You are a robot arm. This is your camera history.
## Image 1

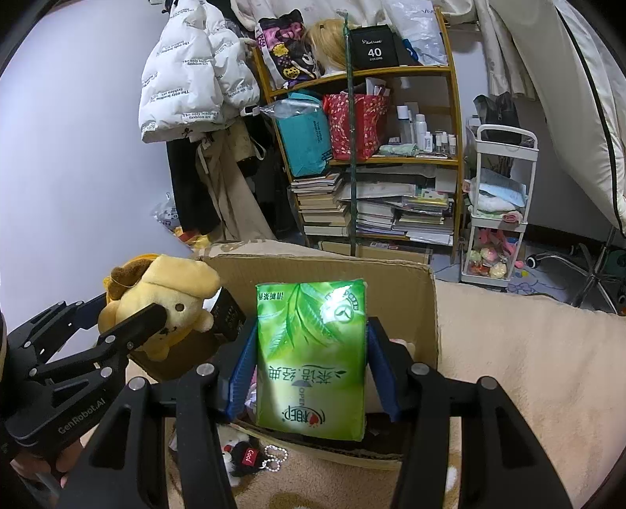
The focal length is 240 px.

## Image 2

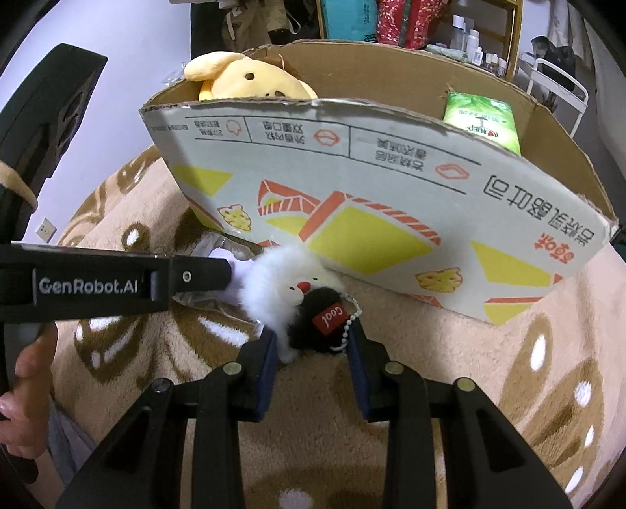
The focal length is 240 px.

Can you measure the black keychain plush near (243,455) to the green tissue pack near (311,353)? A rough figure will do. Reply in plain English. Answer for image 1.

~6 in

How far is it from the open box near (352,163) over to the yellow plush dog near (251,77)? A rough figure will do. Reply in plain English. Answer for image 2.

roughly 4 in

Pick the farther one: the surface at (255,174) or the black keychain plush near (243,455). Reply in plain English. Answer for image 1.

The surface at (255,174) sits farther back.

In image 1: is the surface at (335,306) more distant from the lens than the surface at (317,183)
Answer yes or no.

no

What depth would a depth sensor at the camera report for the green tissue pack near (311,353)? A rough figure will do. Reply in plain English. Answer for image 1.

About 4 in.

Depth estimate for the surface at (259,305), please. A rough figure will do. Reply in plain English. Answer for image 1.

Maybe 4 in.

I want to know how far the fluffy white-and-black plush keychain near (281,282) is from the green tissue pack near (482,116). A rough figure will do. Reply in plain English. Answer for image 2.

Close to 6 in.

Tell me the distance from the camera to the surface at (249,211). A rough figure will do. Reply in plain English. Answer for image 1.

The camera is 42 in from the surface at (249,211).

